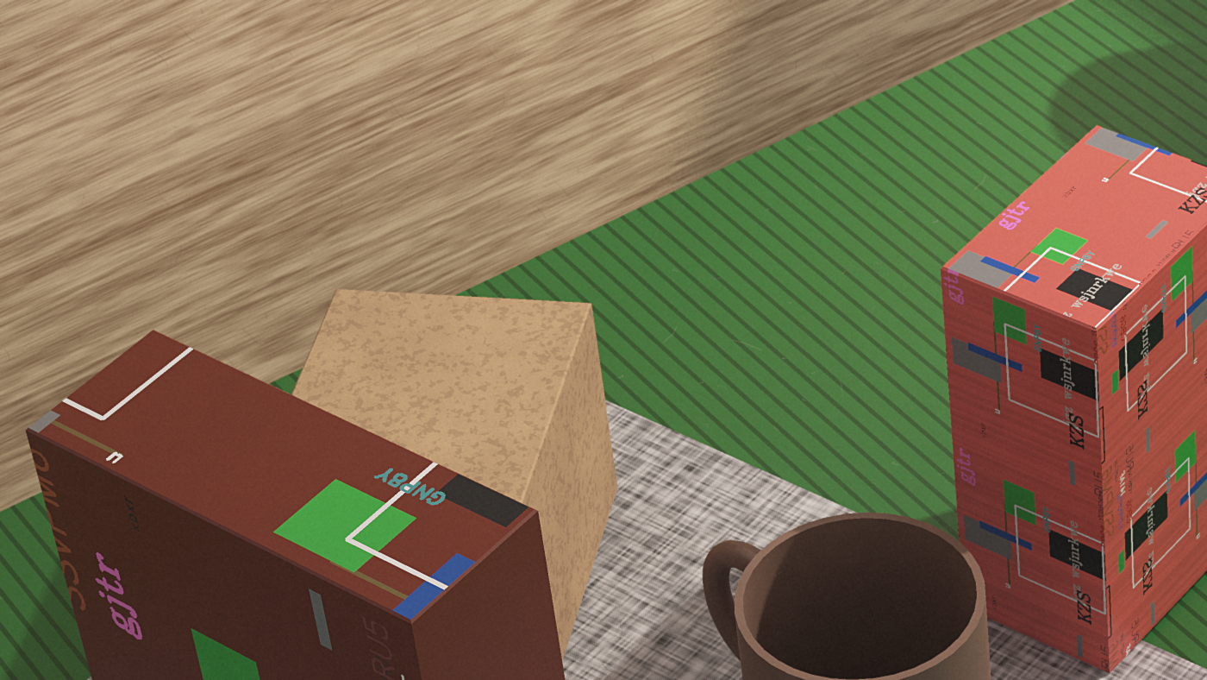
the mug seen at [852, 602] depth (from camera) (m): 1.41
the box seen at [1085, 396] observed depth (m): 1.35
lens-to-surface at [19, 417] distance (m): 1.85
